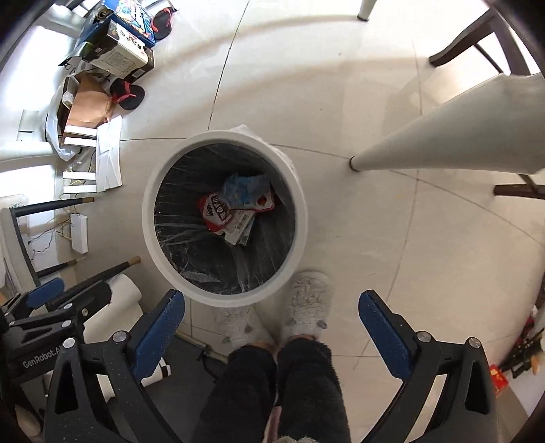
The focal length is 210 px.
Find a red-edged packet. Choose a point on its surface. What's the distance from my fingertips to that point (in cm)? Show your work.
Where the fingertips would meet: at (274, 288), depth: about 12.9 cm
Red-edged packet: at (216, 213), depth: about 39.9 cm
Forward = object depth - fingertip depth = 39.9 - 12.9 = 27.0 cm
Right of the fingertips: about -11.0 cm
Down from the fingertips: about -7.0 cm
Total distance = sqrt(forward^2 + right^2 + down^2) = sqrt(27.0^2 + (-11.0)^2 + (-7.0)^2) = 30.0 cm
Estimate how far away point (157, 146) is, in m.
0.488
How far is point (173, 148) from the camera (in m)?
0.246
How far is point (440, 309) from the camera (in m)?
0.483
